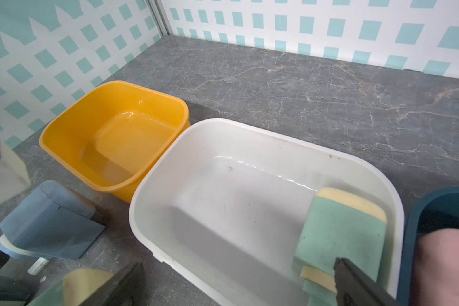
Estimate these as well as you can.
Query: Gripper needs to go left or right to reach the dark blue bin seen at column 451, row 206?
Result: right
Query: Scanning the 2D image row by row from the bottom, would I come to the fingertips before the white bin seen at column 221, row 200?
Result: yes
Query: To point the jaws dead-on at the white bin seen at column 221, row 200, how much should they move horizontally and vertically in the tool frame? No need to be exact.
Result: 23 mm to the left and 68 mm down
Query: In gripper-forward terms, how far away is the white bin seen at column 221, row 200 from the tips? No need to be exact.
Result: 152 mm
